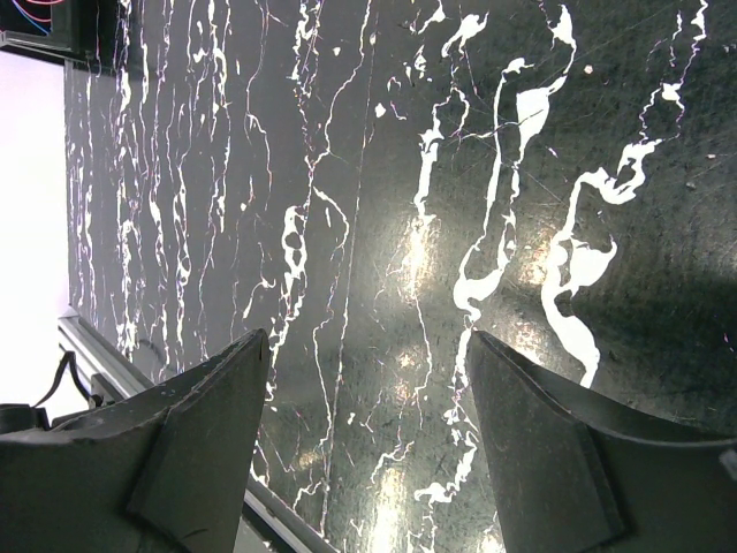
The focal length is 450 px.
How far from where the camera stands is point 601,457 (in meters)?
0.06

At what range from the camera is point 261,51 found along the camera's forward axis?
11.37 inches

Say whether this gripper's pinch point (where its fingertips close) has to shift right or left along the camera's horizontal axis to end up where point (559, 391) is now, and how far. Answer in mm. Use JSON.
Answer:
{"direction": "right", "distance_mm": 40}

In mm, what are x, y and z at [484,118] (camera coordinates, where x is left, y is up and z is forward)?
(-46, 67, 185)

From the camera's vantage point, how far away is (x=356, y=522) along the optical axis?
0.26 m

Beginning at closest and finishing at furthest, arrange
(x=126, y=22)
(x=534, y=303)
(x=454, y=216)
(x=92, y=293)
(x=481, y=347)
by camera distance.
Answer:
(x=481, y=347), (x=534, y=303), (x=454, y=216), (x=126, y=22), (x=92, y=293)

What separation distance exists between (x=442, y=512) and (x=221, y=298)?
223mm

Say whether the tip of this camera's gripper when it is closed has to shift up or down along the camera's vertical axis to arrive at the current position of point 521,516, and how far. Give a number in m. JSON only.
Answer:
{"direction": "down", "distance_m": 0.032}

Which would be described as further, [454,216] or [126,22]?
[126,22]

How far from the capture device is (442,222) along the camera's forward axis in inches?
7.99

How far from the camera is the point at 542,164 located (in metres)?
0.17

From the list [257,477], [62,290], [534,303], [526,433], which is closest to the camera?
[526,433]

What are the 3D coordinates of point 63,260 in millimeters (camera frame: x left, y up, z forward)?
(474, 31, 683)

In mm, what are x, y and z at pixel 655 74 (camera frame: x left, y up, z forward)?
(-91, 66, 143)

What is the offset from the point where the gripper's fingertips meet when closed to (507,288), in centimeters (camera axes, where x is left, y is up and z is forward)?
(-5.6, 1.6, 3.5)

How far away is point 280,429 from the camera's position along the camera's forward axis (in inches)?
12.00

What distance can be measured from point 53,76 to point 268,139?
54.8 centimetres

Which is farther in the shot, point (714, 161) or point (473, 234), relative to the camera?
point (473, 234)

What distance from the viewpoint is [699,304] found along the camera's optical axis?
0.456 ft

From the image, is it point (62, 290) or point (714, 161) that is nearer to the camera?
point (714, 161)

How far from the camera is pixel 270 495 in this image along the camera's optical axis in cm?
32.1

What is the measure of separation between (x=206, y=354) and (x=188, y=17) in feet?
0.88

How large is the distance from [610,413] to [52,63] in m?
0.74

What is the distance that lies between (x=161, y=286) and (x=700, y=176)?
1.374ft

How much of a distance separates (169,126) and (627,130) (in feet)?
1.20

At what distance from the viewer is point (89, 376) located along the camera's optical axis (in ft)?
2.02

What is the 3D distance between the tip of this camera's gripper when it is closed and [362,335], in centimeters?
9.6
